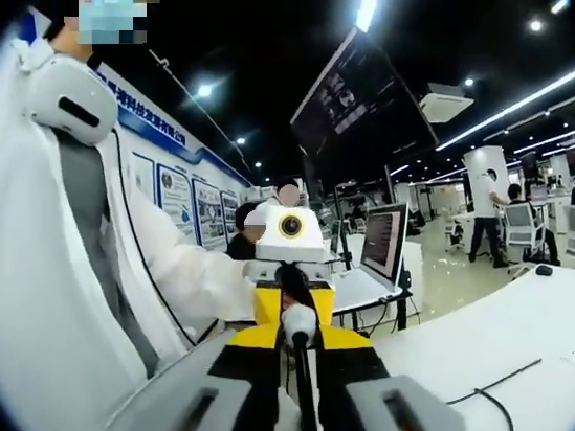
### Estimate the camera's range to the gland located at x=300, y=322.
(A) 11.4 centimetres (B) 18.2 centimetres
(A)

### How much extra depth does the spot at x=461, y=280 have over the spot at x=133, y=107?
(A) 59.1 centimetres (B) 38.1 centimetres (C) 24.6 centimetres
(A)

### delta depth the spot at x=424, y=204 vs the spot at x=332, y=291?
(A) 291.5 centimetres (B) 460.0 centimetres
(B)

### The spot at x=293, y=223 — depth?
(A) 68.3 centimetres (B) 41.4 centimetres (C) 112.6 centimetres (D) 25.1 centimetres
(D)

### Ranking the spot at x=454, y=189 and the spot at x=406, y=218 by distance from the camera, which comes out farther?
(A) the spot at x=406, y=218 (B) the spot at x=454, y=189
(B)

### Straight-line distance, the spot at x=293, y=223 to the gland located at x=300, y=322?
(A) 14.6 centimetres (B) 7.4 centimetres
(A)

